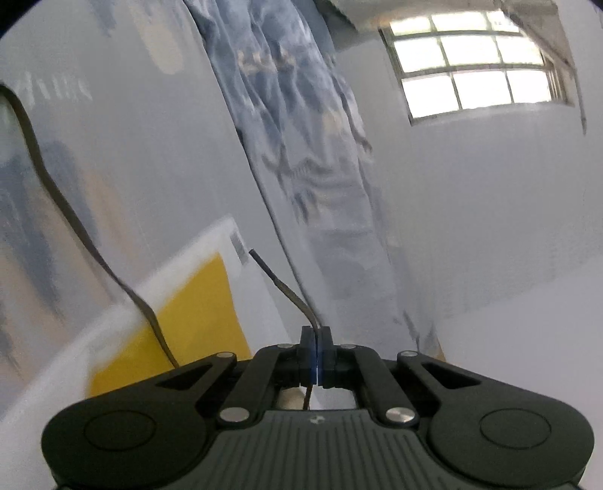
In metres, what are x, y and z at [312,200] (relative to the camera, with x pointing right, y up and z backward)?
(-0.009, 0.161, -0.697)

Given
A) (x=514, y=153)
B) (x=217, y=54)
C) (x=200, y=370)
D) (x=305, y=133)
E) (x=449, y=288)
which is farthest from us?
(x=449, y=288)

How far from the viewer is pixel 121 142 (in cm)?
15.9

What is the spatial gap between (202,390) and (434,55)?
159.7cm

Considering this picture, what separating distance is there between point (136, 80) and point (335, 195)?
0.622 metres

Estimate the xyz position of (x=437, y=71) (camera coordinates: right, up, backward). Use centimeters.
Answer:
(60.8, 96.6, -107.0)

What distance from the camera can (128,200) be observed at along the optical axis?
16.3 cm

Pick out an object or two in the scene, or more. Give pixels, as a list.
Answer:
- dark shoelace [280, 288]

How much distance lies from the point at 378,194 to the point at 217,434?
1.099 m

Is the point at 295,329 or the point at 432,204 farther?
the point at 432,204

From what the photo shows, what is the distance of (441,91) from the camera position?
3.766 feet

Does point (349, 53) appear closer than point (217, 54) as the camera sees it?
No

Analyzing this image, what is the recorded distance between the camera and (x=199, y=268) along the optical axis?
0.636ft

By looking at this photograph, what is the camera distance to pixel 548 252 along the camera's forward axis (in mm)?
1355

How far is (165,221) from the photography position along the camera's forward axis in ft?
0.672

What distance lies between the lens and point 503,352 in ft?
4.013

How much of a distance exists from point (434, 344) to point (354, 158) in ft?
3.240

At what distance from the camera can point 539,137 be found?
3.504 feet
